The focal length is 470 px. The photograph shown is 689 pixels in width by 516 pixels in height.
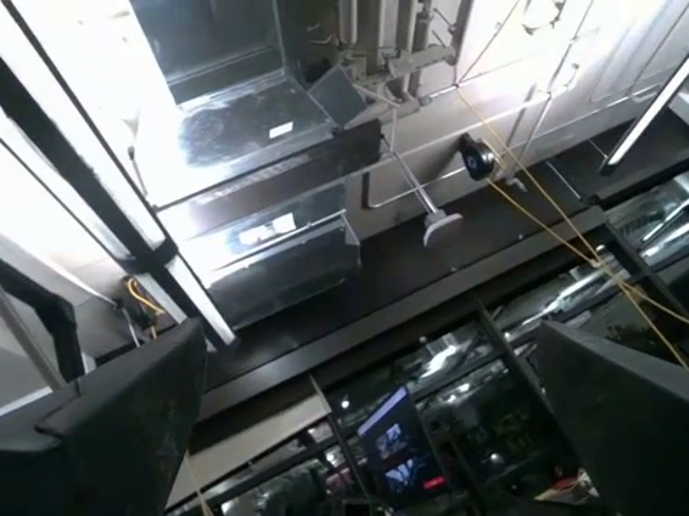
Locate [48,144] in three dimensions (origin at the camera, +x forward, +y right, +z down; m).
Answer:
(1.213, -0.790, -0.304)

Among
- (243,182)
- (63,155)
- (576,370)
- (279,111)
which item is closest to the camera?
(576,370)

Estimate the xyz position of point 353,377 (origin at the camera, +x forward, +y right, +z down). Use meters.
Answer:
(3.569, 0.070, 0.921)

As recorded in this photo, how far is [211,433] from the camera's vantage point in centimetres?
340.5

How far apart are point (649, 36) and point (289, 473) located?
426.9 centimetres

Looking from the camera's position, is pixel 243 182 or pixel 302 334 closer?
pixel 243 182

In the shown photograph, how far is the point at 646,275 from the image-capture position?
3810 millimetres

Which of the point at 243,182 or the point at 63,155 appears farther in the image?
the point at 243,182

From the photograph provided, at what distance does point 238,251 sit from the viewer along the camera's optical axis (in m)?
3.04

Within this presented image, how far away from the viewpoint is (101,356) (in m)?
3.58

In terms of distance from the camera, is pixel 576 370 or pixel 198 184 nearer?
pixel 576 370

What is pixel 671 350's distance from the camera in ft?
11.73

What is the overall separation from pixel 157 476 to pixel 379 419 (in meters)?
1.64

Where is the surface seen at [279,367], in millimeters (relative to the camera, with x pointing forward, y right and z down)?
(3505, -496, 831)

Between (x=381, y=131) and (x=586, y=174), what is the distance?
8.515ft

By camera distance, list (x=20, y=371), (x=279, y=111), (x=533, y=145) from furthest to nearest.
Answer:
1. (x=533, y=145)
2. (x=20, y=371)
3. (x=279, y=111)

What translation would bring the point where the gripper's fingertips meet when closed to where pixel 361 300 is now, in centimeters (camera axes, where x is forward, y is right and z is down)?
(362.7, 12.1, 32.1)

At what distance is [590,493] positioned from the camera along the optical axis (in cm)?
224.4

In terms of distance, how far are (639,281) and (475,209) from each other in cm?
145.0

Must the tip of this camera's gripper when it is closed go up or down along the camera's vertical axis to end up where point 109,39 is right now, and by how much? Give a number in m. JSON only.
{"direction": "up", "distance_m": 0.812}

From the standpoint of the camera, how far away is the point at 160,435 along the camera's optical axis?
0.08 meters

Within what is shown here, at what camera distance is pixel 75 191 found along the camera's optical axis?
4.580ft

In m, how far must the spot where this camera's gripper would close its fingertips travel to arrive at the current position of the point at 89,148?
1.45

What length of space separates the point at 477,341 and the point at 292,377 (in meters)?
1.49

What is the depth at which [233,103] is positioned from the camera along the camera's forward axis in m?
2.05

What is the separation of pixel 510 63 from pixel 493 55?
20.6 centimetres

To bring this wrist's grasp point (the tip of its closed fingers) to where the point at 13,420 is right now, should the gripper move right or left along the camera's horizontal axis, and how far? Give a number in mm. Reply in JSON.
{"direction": "left", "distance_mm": 53}
